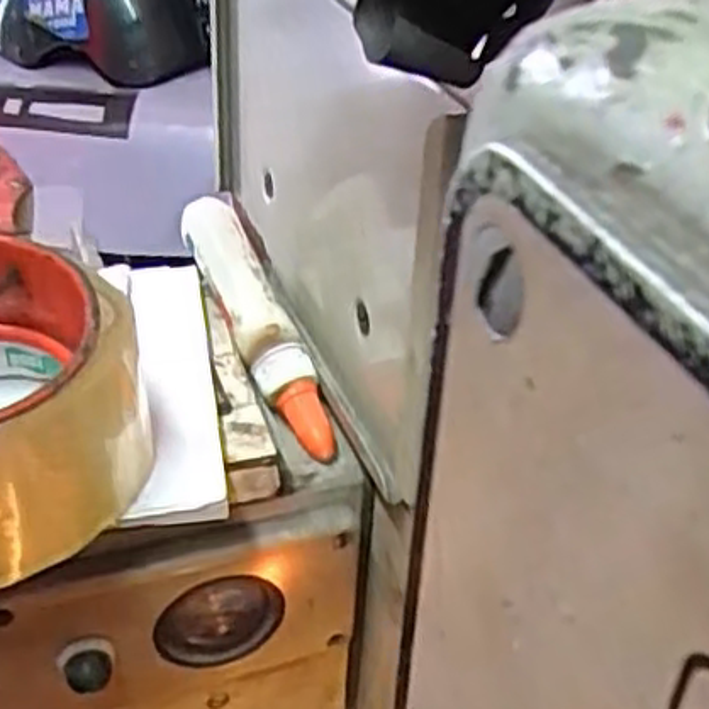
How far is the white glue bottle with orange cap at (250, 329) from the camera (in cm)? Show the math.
Opposite edges: (197, 198), (330, 463)
True size ≈ 10.3 cm
Apparent size = sqrt((330 - 197)^2 + (463 - 198)^2) = 297 px
Focal length ≈ 1050 px
Depth = focal length * true size / apparent size = 1050 * 10.3 / 297 = 36.4 cm
